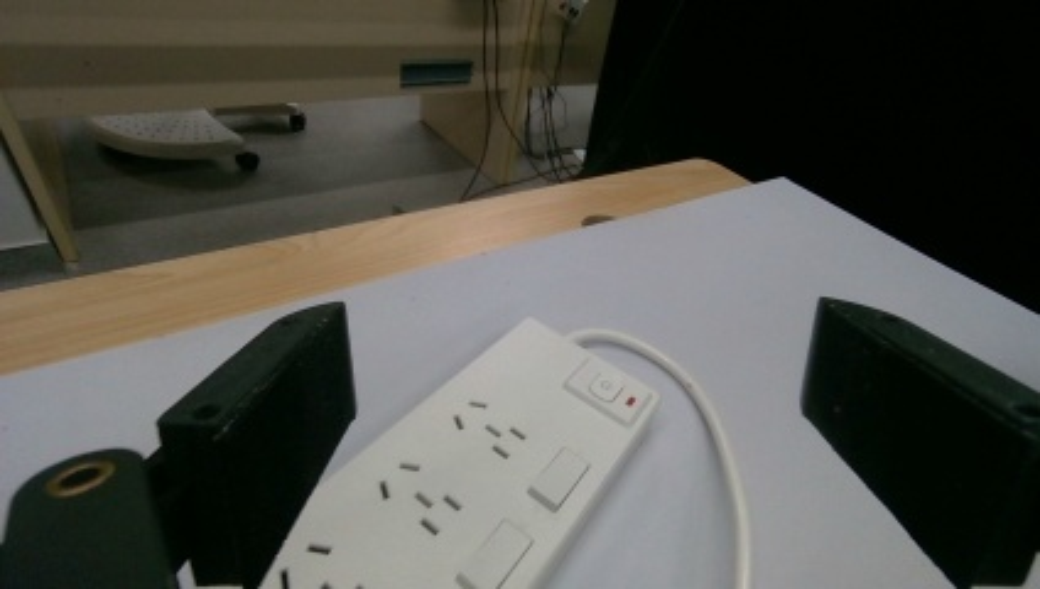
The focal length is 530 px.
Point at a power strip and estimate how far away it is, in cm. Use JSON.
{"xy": [477, 472], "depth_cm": 21.8}
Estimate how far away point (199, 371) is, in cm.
26.4
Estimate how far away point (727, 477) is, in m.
0.263
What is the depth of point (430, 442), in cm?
22.6
